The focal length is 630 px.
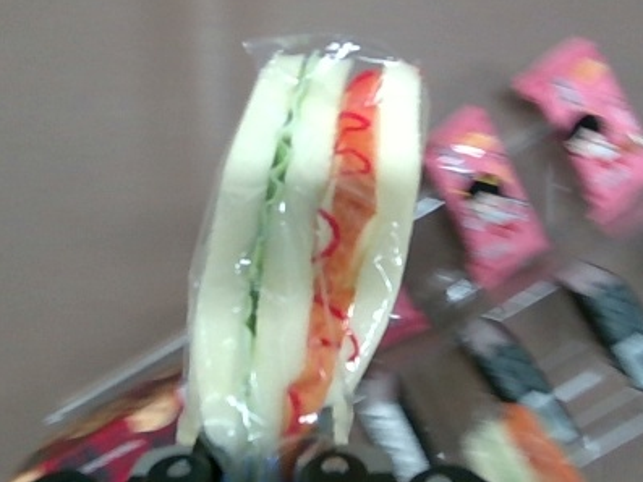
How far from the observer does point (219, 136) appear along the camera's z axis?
511mm

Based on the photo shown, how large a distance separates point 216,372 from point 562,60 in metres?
0.403

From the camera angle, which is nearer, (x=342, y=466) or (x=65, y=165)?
(x=342, y=466)

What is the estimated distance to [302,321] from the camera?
0.418 ft

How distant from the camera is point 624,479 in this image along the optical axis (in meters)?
0.542

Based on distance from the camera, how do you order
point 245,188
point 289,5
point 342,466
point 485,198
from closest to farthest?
point 342,466 → point 245,188 → point 485,198 → point 289,5

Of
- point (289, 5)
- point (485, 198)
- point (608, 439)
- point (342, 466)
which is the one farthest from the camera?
point (608, 439)

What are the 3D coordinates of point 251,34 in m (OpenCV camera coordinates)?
(-0.057, -0.170, 0.501)

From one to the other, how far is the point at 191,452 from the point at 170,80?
43.6 cm

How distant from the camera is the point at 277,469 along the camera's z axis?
4.60 inches

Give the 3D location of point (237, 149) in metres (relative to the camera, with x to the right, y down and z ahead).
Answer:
(-0.019, -0.021, 0.140)

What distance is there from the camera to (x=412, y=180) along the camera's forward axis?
0.142 metres

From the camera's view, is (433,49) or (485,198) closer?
(485,198)

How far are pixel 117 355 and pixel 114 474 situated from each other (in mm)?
128

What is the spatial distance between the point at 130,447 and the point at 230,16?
335 millimetres

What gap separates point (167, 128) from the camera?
0.512m

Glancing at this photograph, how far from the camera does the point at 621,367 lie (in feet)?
1.286

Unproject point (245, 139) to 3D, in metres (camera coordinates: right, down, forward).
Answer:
(-0.017, -0.023, 0.141)

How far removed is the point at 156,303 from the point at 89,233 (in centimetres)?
8.1

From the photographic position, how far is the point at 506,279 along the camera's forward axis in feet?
1.564

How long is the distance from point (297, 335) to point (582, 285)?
31.8 cm

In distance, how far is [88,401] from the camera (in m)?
0.537

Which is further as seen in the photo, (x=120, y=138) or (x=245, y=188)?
(x=120, y=138)
